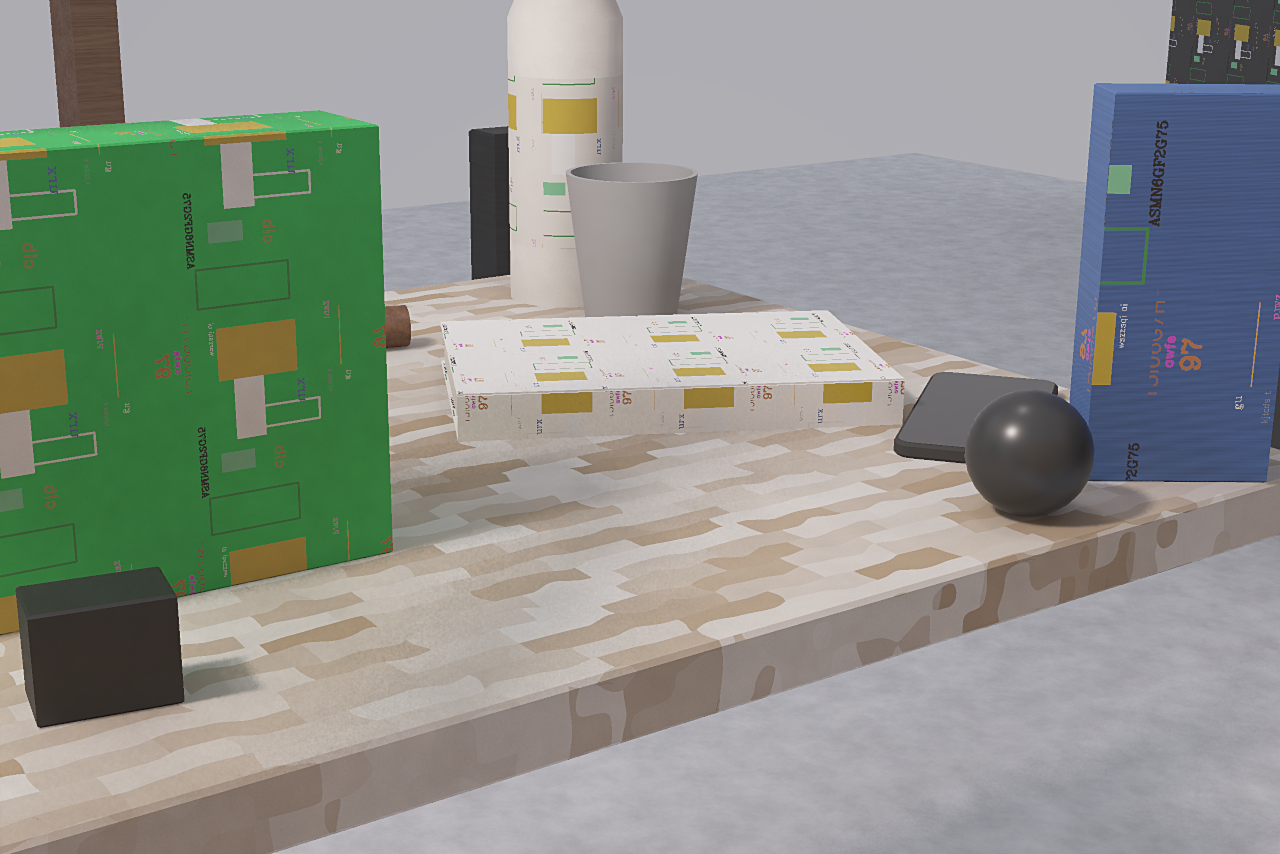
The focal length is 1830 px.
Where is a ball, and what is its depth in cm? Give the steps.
Location: (1029, 453)
Endpoints: (972, 481), (1086, 424)
Apparent span = √((1086 − 972)² + (481 − 424)²) = 127 px
Actual span ≈ 5.5 cm
Depth = focal length × actual span ÷ apparent span = 1830 × 5.5 ÷ 127 = 79.3 cm
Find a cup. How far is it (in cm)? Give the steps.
Location: (631, 235)
Endpoints: (575, 240), (688, 237)
Apparent span = √((688 − 575)² + (240 − 237)²) = 113 px
Actual span ≈ 7.1 cm
Depth = focal length × actual span ÷ apparent span = 1830 × 7.1 ÷ 113 = 115.0 cm
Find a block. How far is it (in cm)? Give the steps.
Location: (100, 645)
Endpoints: (22, 658), (179, 635)
Apparent span = √((179 − 22)² + (658 − 635)²) = 159 px
Actual span ≈ 5.1 cm
Depth = focal length × actual span ÷ apparent span = 1830 × 5.1 ÷ 159 = 58.7 cm
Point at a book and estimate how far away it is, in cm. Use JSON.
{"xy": [663, 375], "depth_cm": 95.5}
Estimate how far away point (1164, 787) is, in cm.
215.4
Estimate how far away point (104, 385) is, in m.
0.683
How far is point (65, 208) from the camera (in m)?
0.659
